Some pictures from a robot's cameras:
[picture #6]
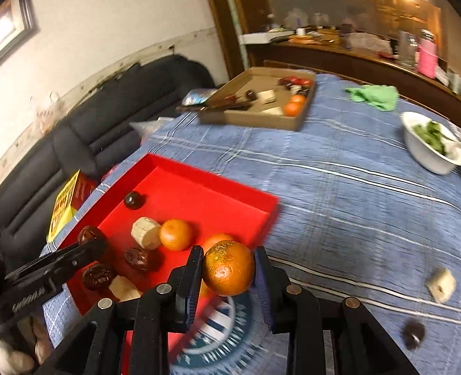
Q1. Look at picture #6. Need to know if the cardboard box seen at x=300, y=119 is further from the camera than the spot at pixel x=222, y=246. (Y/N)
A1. Y

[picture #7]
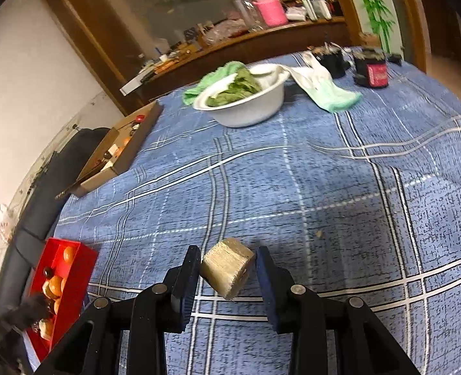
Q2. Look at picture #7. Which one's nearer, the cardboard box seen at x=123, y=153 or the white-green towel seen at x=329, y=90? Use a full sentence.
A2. Of the cardboard box seen at x=123, y=153 and the white-green towel seen at x=329, y=90, the one in front from the camera's view is the white-green towel.

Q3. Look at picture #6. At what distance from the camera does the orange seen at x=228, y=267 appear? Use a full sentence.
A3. The range from the camera to the orange seen at x=228, y=267 is 10.0 centimeters.

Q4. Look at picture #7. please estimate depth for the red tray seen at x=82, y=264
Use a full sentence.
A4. The depth of the red tray seen at x=82, y=264 is 21.0 centimeters.

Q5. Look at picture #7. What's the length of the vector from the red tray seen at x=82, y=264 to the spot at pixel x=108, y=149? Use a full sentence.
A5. The red tray seen at x=82, y=264 and the spot at pixel x=108, y=149 sit about 44.9 centimeters from each other.

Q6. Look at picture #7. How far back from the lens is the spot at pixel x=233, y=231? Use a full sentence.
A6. Relative to the camera, the spot at pixel x=233, y=231 sits at a depth of 17.1 centimeters.

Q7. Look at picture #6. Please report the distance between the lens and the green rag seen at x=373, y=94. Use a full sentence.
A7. The distance between the lens and the green rag seen at x=373, y=94 is 35.8 centimeters.

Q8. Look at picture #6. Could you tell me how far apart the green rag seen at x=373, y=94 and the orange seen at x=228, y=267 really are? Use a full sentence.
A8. In the real scene, the green rag seen at x=373, y=94 and the orange seen at x=228, y=267 are separated by 52.4 centimeters, point to point.

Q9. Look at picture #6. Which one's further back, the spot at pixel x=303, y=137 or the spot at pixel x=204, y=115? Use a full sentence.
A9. Of the spot at pixel x=303, y=137 and the spot at pixel x=204, y=115, the one sitting further away is the spot at pixel x=204, y=115.

